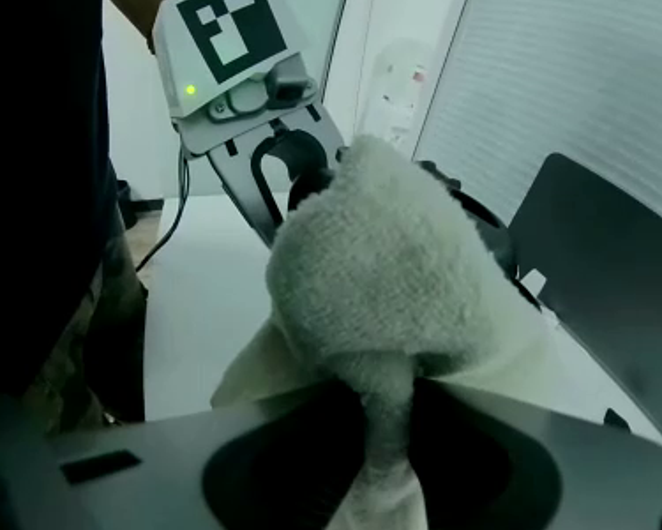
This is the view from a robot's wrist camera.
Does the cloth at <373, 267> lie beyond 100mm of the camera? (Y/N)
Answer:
N
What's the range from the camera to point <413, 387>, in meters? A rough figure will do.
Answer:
Close to 0.09m.
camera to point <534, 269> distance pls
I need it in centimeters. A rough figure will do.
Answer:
That's 40cm.
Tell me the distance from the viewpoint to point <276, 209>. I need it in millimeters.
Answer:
The camera is 199mm from point <276, 209>.
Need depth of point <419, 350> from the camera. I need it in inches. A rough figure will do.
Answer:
The camera is 3in from point <419, 350>.
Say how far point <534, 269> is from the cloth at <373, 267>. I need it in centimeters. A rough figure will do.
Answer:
Close to 48cm.
